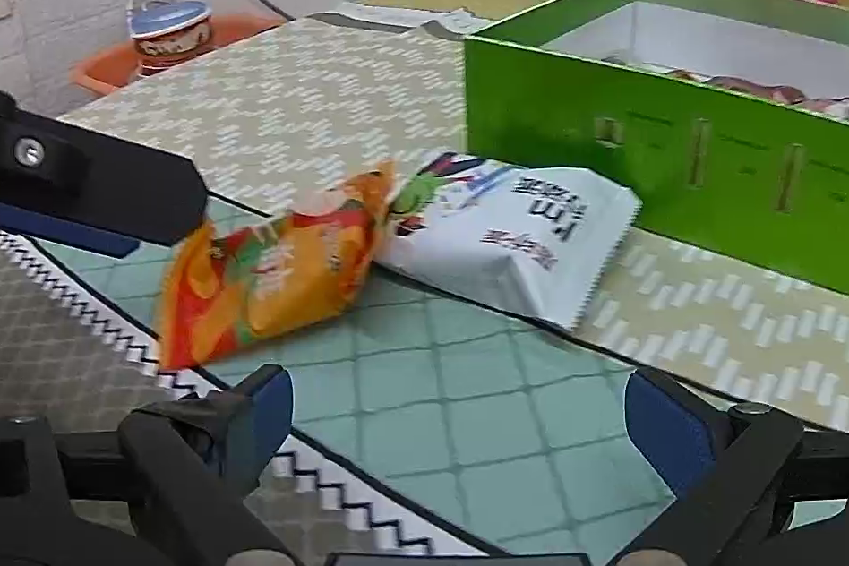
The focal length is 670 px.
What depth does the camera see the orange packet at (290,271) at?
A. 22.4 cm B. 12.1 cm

A

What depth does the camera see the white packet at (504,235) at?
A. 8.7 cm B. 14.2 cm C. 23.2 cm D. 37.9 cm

C

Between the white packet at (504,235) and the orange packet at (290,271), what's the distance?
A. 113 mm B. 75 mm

B

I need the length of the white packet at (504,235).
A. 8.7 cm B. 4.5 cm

A

